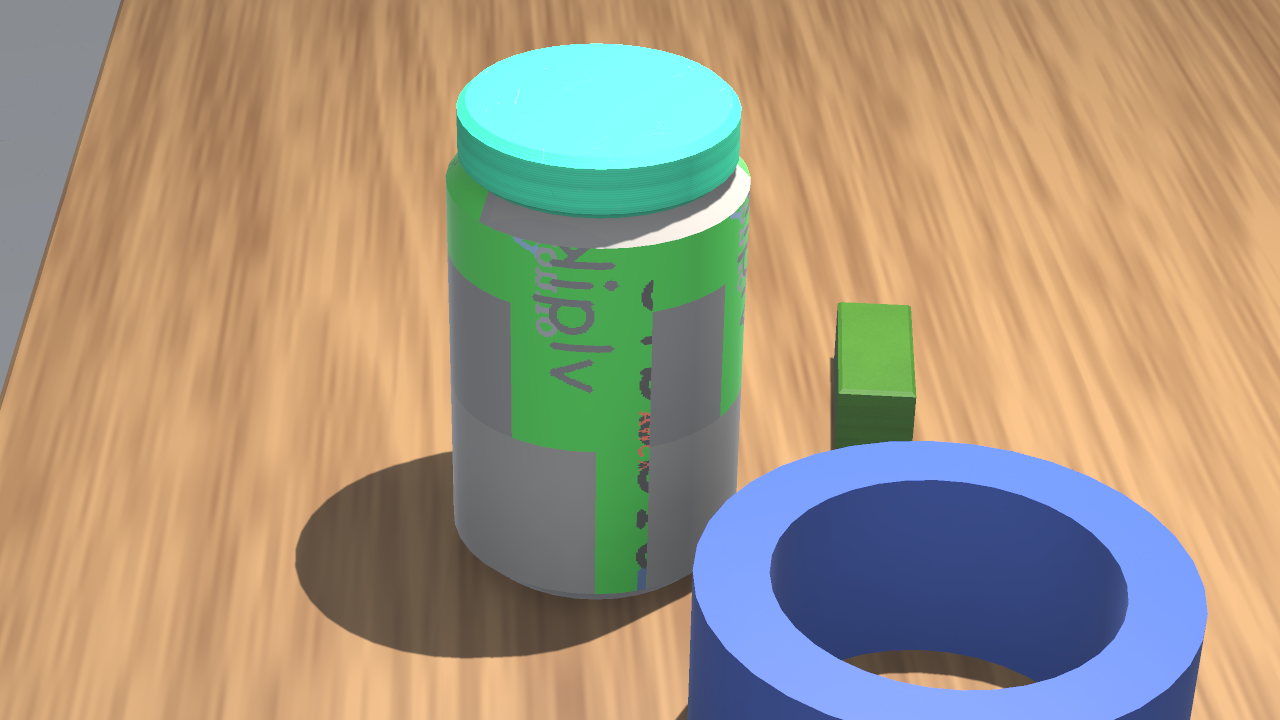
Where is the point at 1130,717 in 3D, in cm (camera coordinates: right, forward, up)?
(9.7, 49.5, -7.1)

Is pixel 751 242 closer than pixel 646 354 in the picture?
No

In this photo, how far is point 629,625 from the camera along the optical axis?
23.45 inches

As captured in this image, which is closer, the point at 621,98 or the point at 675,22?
the point at 621,98

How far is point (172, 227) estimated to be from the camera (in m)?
0.765

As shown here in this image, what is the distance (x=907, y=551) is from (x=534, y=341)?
0.323 feet

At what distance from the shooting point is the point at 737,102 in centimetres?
57.0

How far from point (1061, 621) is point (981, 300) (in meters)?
0.185

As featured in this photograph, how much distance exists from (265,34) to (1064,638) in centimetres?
43.6

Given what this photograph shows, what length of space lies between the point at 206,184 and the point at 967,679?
1.069ft

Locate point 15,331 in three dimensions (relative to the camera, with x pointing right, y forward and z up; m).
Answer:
(-0.610, 2.441, 0.028)

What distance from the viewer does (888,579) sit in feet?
1.895

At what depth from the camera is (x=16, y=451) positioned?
65.6cm

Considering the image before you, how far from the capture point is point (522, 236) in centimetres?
55.2

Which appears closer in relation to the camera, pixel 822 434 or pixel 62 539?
pixel 62 539

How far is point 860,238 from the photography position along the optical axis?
2.514 feet

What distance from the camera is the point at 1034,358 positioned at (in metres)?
0.706
